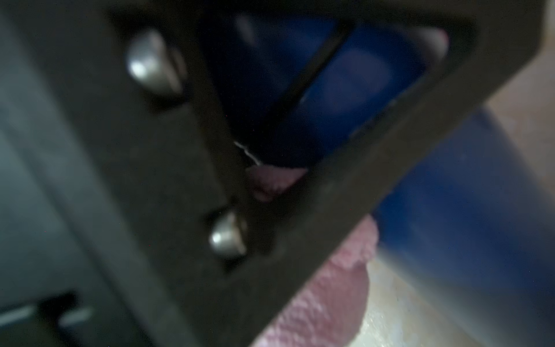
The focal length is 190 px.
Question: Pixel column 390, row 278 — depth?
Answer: Its depth is about 7.3 inches.

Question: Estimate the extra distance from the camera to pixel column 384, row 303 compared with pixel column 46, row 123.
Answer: By about 5.3 inches.

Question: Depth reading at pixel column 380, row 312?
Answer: About 7.2 inches from the camera.

